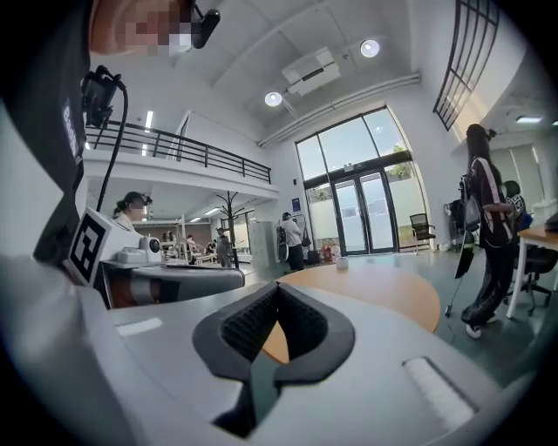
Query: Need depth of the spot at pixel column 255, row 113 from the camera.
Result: Estimated at 159 inches.
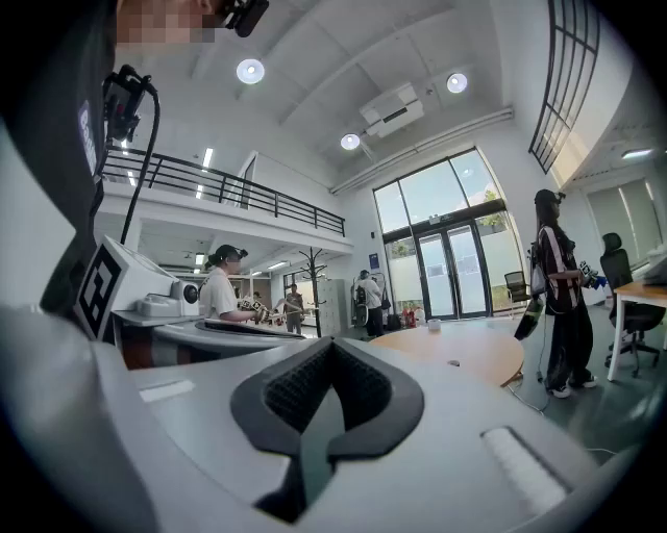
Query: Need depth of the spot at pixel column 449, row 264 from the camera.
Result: Estimated at 133 inches.
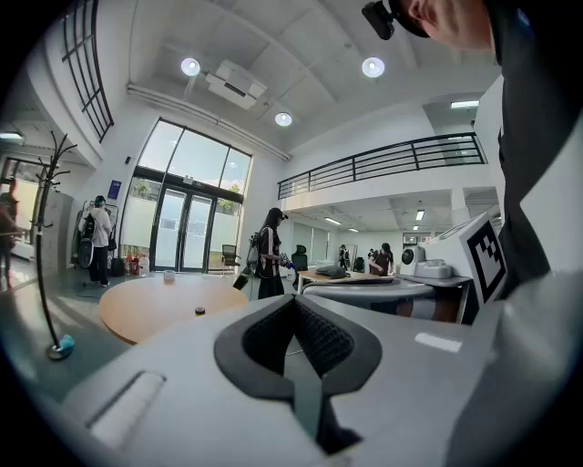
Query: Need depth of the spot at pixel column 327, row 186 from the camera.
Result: Estimated at 141 inches.
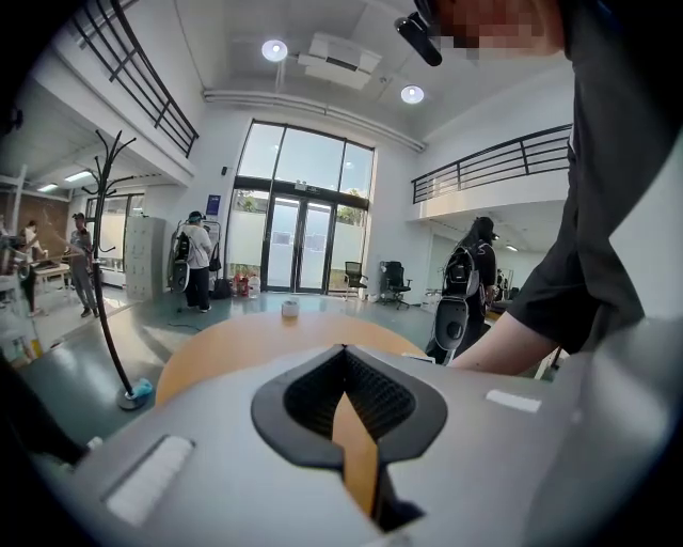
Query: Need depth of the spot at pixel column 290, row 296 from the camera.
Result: Estimated at 140 inches.
